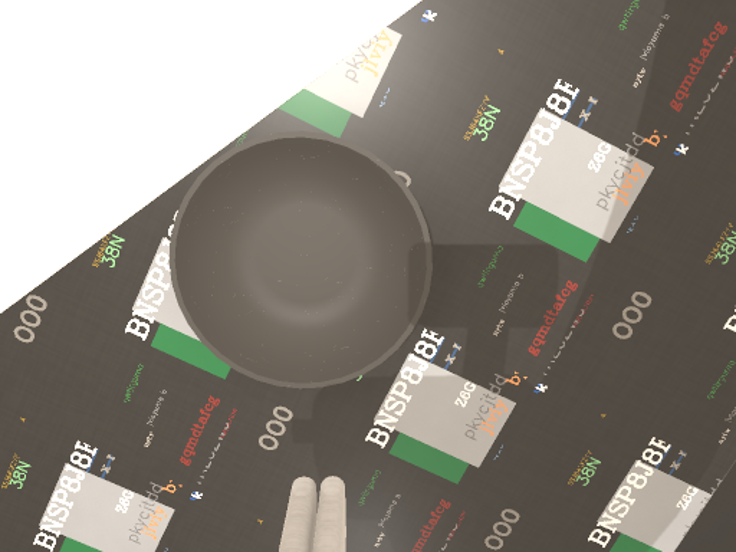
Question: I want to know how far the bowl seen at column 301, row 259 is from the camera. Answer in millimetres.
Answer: Approximately 379 mm.

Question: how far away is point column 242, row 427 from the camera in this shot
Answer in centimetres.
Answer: Approximately 40.6 cm.

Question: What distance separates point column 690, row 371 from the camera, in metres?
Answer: Approximately 0.399 m.

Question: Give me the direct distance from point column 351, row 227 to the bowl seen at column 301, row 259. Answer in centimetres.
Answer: Approximately 3.3 cm.

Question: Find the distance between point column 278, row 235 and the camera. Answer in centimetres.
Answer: Approximately 37.5 cm.

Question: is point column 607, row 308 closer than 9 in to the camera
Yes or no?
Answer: No.

